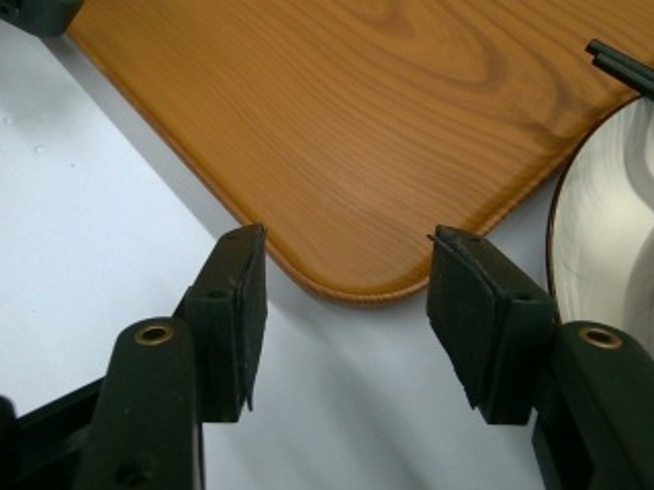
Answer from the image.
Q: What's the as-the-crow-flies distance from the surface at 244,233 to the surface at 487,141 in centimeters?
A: 12.1 cm
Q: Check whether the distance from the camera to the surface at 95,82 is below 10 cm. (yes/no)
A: no
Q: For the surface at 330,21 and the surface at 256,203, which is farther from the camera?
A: the surface at 330,21
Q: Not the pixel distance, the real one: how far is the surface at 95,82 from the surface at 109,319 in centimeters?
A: 10.9 cm
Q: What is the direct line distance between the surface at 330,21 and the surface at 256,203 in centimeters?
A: 10.2 cm
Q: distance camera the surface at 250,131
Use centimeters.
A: 17.6 cm
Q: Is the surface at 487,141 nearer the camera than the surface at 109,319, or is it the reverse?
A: the surface at 109,319
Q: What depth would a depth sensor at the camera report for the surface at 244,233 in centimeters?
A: 9.6 cm
